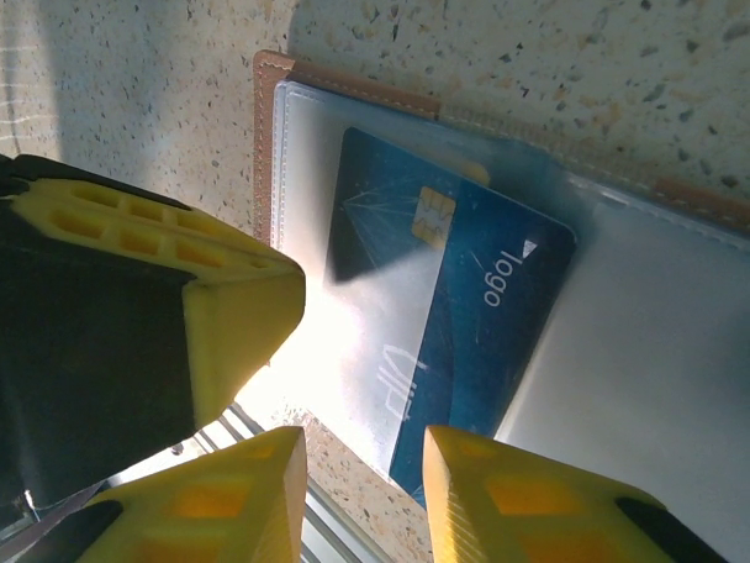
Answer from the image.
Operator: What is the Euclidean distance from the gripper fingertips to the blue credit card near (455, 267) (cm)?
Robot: Around 4.0 centimeters
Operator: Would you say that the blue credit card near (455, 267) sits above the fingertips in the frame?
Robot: Yes
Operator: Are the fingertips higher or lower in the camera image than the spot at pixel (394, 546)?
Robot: Higher
